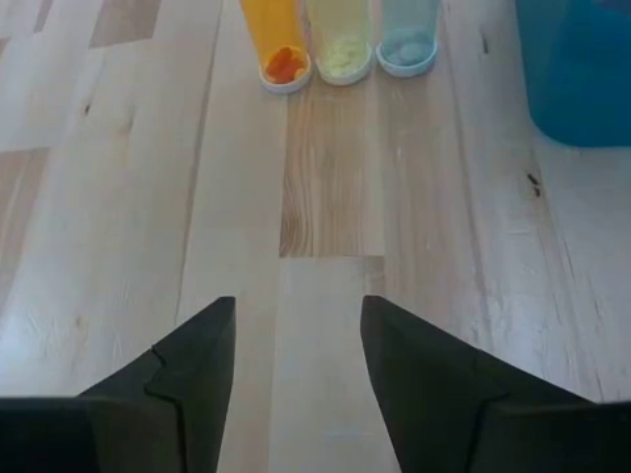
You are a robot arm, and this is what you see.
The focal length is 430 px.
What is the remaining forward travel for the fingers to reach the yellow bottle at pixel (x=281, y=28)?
11.6 cm.

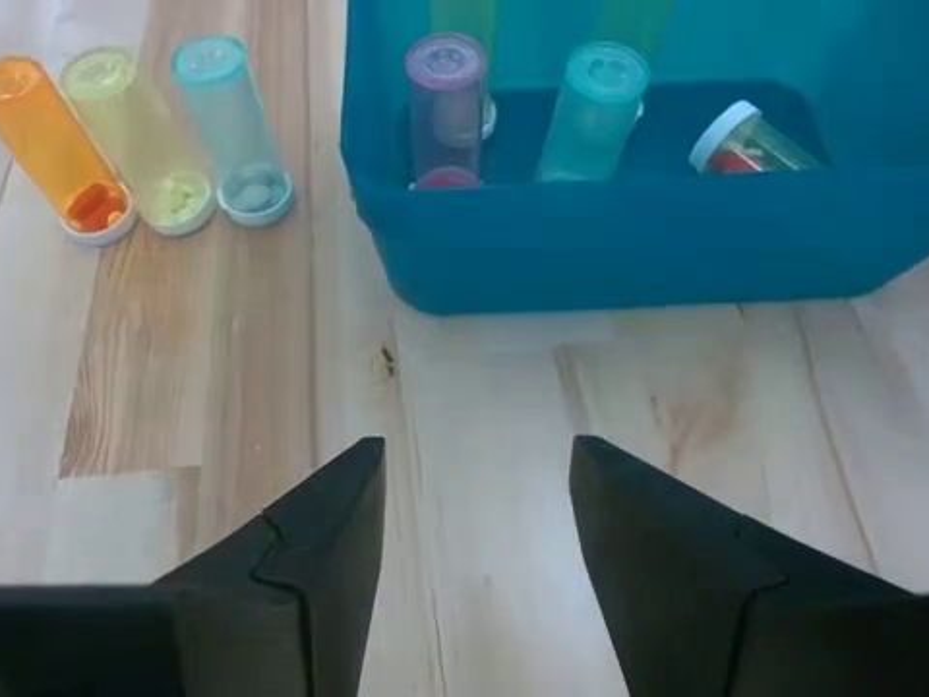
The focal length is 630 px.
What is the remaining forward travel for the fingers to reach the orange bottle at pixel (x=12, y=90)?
10.2 cm.

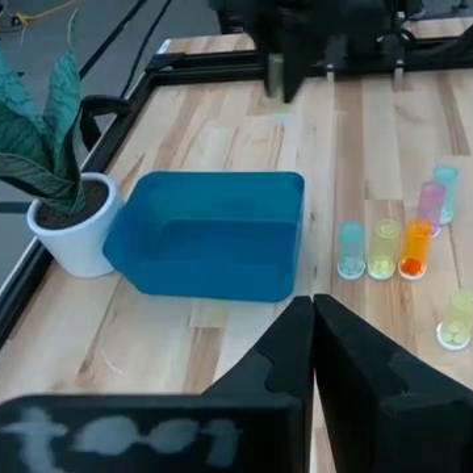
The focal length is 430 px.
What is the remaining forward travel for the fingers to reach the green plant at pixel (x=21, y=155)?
24.7 cm.

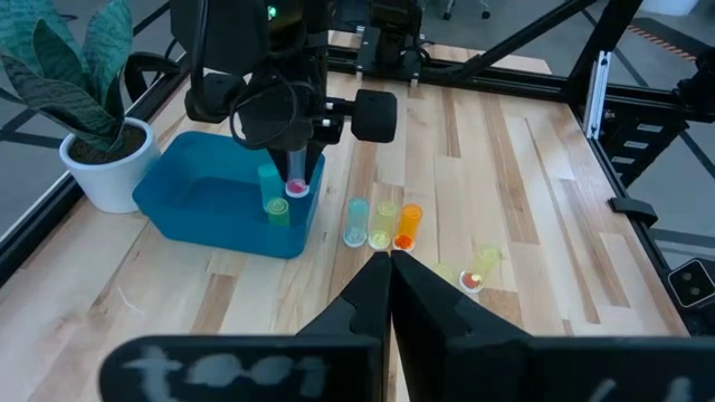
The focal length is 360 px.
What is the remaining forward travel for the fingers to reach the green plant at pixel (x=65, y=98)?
22.6 cm.

